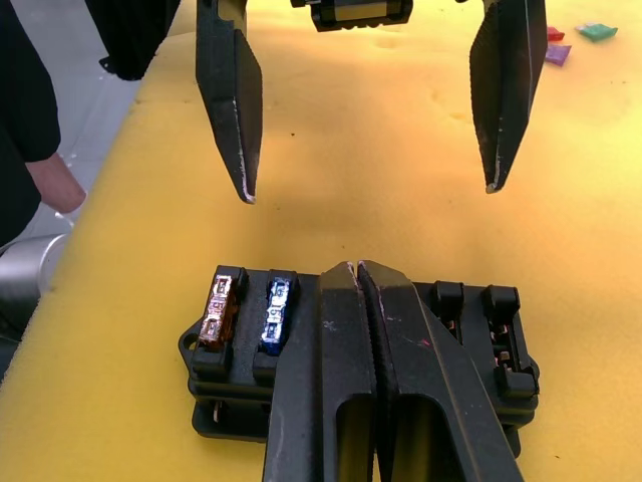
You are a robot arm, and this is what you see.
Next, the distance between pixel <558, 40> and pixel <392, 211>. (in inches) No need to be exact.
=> Approximately 7 in.
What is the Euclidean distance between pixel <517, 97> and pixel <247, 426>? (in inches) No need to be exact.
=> roughly 5 in
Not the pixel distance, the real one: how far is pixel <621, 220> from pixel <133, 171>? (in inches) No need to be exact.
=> approx 8 in
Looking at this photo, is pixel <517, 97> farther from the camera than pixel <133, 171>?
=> no
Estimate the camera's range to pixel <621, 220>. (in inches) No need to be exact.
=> Close to 7 in.
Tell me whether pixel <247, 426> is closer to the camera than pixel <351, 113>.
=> yes
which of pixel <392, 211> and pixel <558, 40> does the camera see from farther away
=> That would be pixel <558, 40>.
